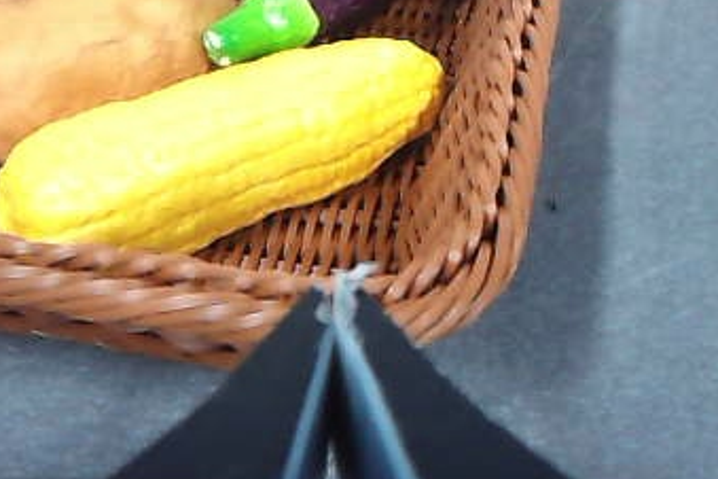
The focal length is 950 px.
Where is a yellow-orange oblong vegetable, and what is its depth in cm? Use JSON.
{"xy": [168, 168], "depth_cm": 23.6}
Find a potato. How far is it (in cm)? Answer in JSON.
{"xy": [79, 34], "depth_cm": 25.4}
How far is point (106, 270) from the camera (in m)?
0.190
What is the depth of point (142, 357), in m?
0.251
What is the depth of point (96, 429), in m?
0.235
